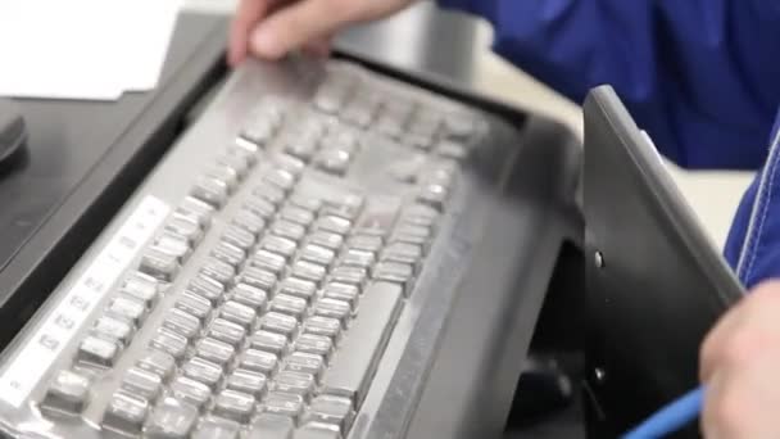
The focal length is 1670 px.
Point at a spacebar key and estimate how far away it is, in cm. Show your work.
Pixel: (363, 343)
Opposite edges: (340, 395), (391, 284)
Span in pixels = √((391 - 340)² + (395 - 284)²) = 122 px
True span ≈ 7.0 cm
Distance from the camera = focal length · true span / span in pixels = 1670 · 7.0 / 122 = 95.8 cm
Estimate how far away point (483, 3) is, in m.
1.27
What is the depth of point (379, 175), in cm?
111.9
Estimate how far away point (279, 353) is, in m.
0.94
